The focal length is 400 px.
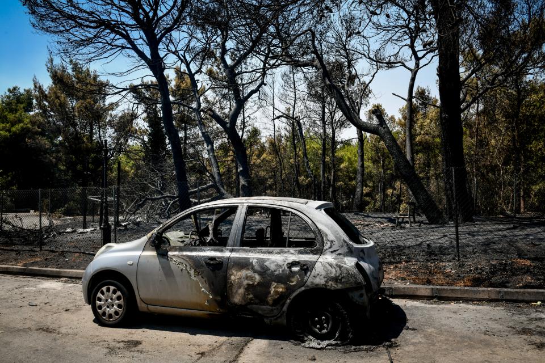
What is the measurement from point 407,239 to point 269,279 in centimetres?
790

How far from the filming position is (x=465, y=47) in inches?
377

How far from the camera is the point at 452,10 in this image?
27.5 ft

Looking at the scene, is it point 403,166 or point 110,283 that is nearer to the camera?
point 110,283

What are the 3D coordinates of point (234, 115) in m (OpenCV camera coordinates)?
(-1.91, -3.29, 19.70)

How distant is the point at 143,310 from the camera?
5.11 m

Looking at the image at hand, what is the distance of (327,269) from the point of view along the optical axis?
170 inches

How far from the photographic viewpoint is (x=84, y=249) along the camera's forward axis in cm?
1176

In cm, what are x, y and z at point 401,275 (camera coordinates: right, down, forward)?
(243, 177, 745)

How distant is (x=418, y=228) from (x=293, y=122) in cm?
2352

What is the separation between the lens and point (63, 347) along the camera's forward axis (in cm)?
456

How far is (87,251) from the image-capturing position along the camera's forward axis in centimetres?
1129

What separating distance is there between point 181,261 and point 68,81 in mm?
31063

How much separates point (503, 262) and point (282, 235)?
5.21 meters

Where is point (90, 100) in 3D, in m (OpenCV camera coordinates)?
(-16.31, -7.25, 35.50)

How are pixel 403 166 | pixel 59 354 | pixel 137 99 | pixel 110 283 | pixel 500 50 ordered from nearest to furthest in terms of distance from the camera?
pixel 59 354
pixel 110 283
pixel 500 50
pixel 403 166
pixel 137 99

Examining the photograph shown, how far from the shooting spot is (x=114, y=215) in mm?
10031

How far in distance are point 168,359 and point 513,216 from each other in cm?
1648

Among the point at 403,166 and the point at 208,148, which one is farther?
the point at 208,148

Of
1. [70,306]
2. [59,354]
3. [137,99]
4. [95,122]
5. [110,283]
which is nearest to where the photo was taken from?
[59,354]

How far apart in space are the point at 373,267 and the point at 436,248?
617 cm

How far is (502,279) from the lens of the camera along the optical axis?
268 inches

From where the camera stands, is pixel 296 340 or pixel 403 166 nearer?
pixel 296 340
